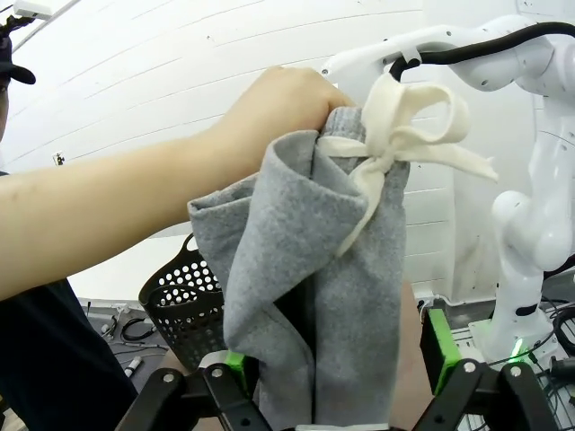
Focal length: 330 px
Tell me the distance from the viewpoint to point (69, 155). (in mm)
Around 1894 millimetres

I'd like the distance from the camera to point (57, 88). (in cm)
Around 171.1 centimetres

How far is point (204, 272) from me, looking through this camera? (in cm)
Around 75.5 centimetres

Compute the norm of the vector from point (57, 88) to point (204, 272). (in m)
Around 1.954 metres

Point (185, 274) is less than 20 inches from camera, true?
No

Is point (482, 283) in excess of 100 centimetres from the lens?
Yes

